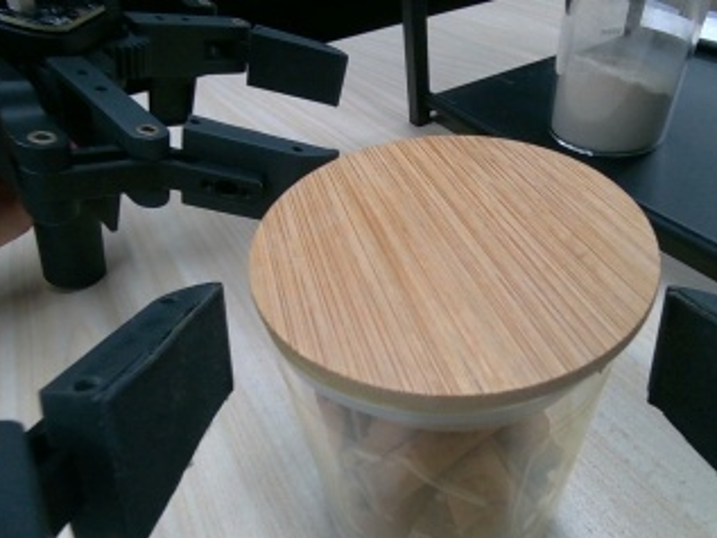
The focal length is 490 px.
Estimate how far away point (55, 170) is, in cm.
14.8
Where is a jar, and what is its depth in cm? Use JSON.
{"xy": [627, 39], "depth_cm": 22.4}
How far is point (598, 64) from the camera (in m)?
0.234
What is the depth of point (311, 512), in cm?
14.9
